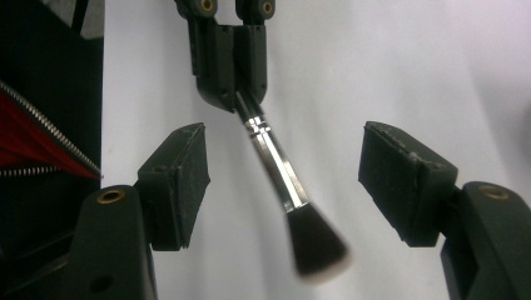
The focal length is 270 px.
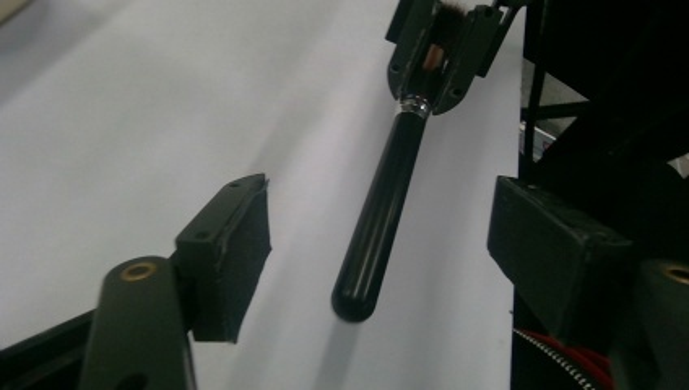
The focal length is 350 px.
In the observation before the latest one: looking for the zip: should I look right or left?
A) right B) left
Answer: B
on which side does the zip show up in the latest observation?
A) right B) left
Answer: A
